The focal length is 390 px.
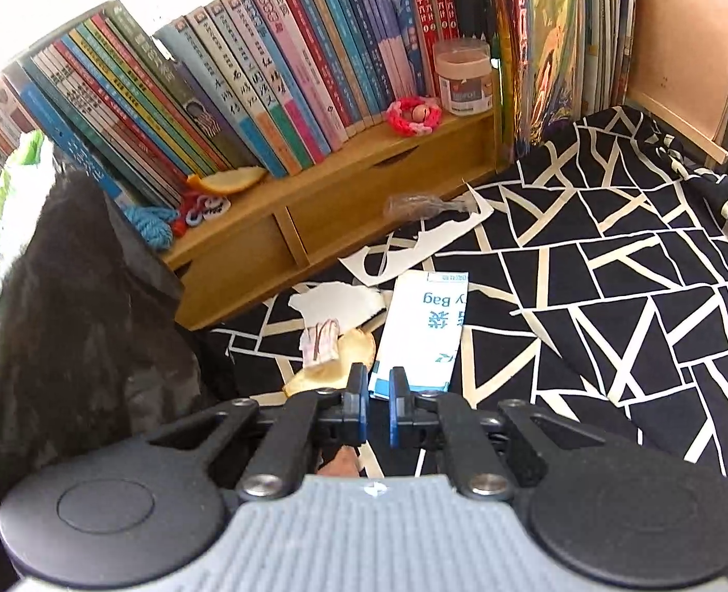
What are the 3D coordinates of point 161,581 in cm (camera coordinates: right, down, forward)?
(-2.6, 3.6, 3.4)

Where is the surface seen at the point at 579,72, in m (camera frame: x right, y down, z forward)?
(0.235, -0.244, 0.324)

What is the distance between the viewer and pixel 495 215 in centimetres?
34.2

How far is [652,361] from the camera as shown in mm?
223

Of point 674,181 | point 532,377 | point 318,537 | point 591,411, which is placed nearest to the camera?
point 318,537

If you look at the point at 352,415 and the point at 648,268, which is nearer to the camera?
the point at 352,415

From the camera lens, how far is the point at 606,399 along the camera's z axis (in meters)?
0.218

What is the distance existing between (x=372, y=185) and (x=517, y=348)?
19.1cm

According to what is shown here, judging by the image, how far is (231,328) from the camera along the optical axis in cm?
32.2

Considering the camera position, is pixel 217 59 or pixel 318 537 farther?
pixel 217 59

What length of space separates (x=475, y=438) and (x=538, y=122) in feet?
1.227

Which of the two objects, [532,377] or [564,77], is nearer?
[532,377]

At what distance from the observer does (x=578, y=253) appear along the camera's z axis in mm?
302

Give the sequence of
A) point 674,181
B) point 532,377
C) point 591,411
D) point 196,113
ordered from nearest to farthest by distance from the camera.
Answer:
point 591,411, point 532,377, point 196,113, point 674,181

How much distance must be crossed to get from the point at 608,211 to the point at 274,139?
319 millimetres

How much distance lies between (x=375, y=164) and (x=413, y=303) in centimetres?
13.0

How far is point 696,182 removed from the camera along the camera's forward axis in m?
0.281

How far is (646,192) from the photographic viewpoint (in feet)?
1.086

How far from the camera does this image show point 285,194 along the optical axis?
0.297 metres

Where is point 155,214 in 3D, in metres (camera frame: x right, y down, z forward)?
(-0.179, -0.068, 0.293)

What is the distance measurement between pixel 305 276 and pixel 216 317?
0.301 feet

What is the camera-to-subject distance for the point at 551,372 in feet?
0.802

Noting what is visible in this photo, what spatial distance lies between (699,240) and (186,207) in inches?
19.17
